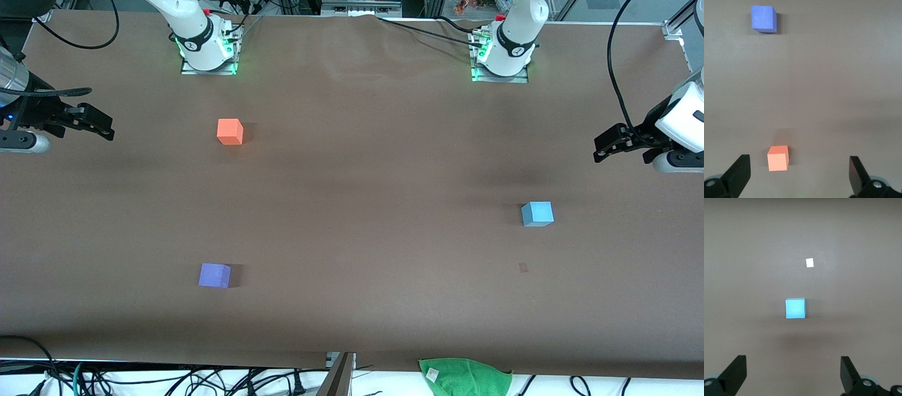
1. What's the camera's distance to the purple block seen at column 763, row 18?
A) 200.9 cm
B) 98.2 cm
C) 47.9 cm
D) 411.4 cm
C)
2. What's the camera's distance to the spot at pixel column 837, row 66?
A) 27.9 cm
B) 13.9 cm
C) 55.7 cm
C)
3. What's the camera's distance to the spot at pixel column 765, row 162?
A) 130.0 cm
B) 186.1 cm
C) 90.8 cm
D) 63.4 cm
D)
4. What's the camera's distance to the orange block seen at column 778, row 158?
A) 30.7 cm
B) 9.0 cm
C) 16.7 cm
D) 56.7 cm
D)
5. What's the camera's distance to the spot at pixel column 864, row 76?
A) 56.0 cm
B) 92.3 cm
A)
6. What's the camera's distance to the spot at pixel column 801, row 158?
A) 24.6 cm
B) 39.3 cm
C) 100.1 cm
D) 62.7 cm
D)
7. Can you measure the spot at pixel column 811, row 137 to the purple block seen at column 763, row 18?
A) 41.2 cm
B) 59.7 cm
A)
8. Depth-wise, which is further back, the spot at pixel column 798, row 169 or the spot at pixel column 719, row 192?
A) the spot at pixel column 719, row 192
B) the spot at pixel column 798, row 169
B)
